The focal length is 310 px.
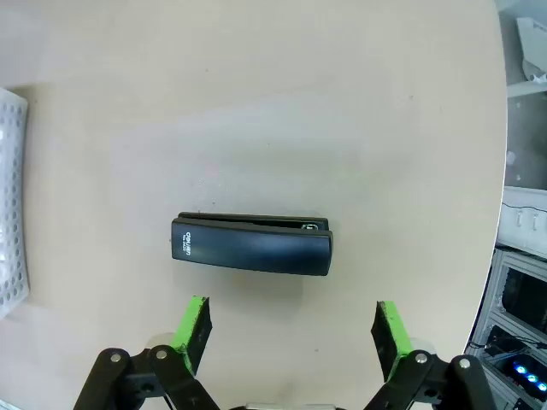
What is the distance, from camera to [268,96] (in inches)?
8.73

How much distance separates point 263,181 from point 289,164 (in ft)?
0.075

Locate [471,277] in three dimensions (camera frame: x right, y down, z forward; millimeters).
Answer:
(181, 56, 232)

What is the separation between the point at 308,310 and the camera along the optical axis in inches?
9.65

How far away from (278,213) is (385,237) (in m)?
0.086

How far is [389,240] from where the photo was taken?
9.12 inches

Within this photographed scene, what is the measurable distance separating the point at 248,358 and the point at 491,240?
242mm

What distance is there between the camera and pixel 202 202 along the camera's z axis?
236mm

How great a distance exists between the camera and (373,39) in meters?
0.210

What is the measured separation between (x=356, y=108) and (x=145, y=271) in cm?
21.3

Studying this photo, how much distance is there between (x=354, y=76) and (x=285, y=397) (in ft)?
0.934

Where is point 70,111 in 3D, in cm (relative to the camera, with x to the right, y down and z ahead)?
(-17.7, -9.3, 23.1)

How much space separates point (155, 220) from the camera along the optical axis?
23.9cm

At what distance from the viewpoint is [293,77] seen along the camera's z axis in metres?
0.218

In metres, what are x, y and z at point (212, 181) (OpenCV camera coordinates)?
(-0.042, -0.025, 0.233)

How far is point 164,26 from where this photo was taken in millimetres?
217

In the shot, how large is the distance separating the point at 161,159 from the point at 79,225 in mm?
101

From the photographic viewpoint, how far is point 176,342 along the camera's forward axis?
104 millimetres
